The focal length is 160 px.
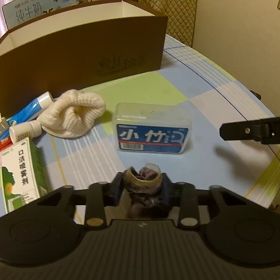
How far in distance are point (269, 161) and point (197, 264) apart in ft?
0.818

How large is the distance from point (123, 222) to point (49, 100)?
0.236 metres

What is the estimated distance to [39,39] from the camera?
0.520 feet

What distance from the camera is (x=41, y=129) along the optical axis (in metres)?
0.205

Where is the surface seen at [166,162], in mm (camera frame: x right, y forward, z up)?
(32, 196, -28)

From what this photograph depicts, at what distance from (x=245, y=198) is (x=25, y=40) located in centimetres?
53.6

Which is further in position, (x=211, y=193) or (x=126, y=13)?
(x=126, y=13)

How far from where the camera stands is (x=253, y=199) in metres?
0.167

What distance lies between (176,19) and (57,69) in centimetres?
79.7

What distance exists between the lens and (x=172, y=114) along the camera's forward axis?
0.545ft

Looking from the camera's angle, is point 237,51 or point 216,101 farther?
point 237,51

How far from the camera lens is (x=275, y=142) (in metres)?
0.085

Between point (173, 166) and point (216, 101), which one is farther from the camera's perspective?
point (216, 101)

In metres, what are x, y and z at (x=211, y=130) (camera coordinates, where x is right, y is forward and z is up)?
(0.108, 0.226, 0.015)

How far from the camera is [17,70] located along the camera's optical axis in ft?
0.580

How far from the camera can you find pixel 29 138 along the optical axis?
0.177m

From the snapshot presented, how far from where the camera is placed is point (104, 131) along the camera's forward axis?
0.724ft
